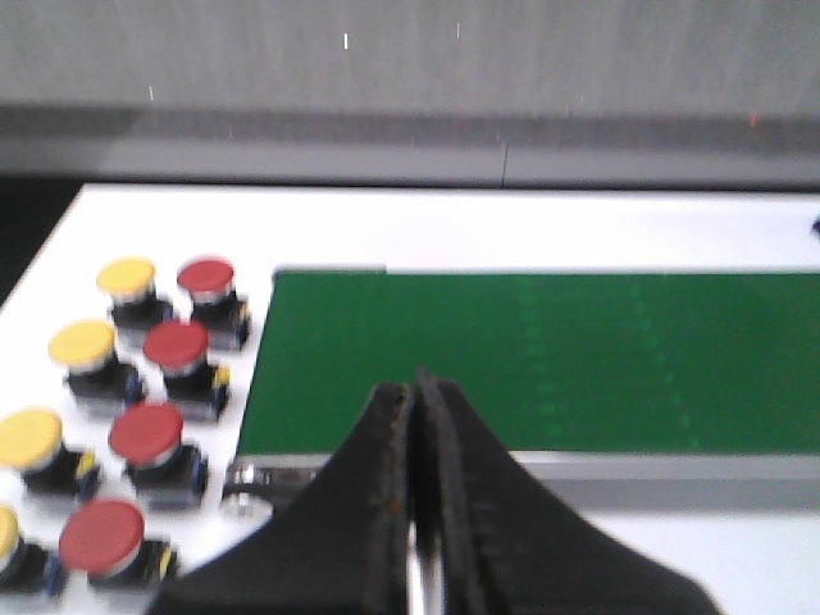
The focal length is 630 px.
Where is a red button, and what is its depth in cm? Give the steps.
Position in the image: (104, 532)
Opposite edges: (60, 537), (142, 537)
Span in pixels = 142 - 60 = 82 px
Physical span: about 3.9 cm
Depth = focal length * physical span / span in pixels = 630 * 3.9 / 82 = 30.0 cm
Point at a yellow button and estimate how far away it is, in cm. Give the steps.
Position in the image: (32, 429)
Opposite edges: (30, 409), (30, 467)
Span in pixels = 467 - 409 = 58 px
Physical span: about 3.3 cm
Depth = focal length * physical span / span in pixels = 630 * 3.3 / 58 = 35.8 cm
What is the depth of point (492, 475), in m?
0.083
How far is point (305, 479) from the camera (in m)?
0.338
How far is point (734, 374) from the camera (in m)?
0.375
